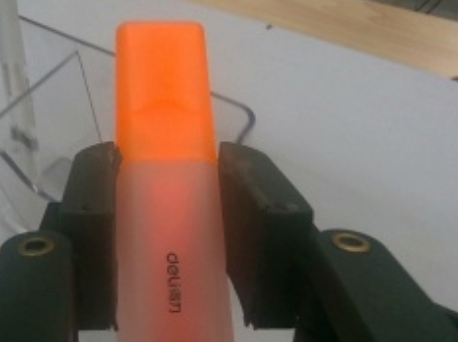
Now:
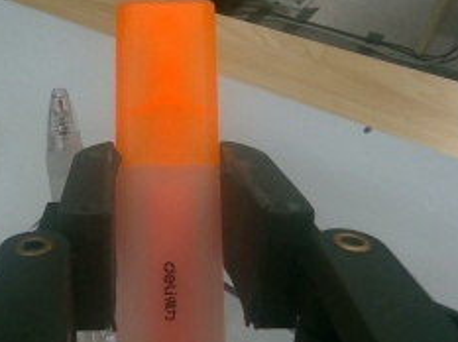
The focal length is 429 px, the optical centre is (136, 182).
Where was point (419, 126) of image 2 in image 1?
[320, 31]
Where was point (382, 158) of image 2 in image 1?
[280, 47]
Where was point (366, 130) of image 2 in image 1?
[272, 29]
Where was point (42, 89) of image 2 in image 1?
hidden
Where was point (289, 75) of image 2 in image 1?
out of view
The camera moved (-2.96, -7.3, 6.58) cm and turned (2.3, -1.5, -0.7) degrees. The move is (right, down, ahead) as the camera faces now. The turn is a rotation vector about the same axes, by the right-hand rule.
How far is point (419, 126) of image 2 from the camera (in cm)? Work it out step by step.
Same point in image 1: (320, 31)
Lens distortion: small
With the camera's turn undone = (320, 31) rotated by (-2.3, 1.5, 0.7) degrees = (333, 51)
Shift in x = 333 − 419 = -86 px
Pixels from centre = 333 − 136 = 197 px
Depth = (focal length × move right − pixels from centre × move ahead) / shift = (429 × (-2.96) − 197 × 6.58) / (-86) = (-1269.84 − 1296.26) / (-86) = -2566.1 / (-86) = 29.8 cm
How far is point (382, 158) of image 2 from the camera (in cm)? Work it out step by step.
Same point in image 1: (280, 47)
Lens distortion: small
With the camera's turn undone = (280, 47) rotated by (-2.3, 1.5, 0.7) degrees = (292, 66)
Shift in y = 66 − 158 = -92 px
Pixels from centre = 66 − 182 = -116 px
Depth = (focal length × move down − pixels from centre × move ahead) / shift = (429 × (-7.3) − (-116) × 6.58) / (-92) = (-3131.7 − (-763.28)) / (-92) = -2368.42 / (-92) = 25.7 cm
